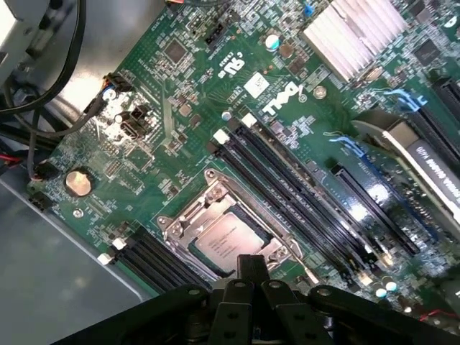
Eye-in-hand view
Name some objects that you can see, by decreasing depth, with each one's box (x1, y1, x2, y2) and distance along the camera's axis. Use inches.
1. black memory slot: [116, 226, 211, 293], 9.1 in
2. black memory slot: [226, 134, 364, 269], 8.1 in
3. black memory slot: [230, 120, 377, 264], 7.7 in
4. black memory slot: [331, 165, 420, 255], 7.6 in
5. black memory slot: [208, 142, 348, 275], 7.5 in
6. black cable: [27, 109, 40, 180], 7.4 in
7. green motherboard: [29, 0, 460, 310], 7.4 in
8. black memory slot: [409, 106, 460, 167], 7.0 in
9. black memory slot: [433, 78, 460, 122], 6.7 in
10. silver heatsink: [303, 0, 407, 82], 6.5 in
11. black cable: [0, 0, 86, 116], 6.1 in

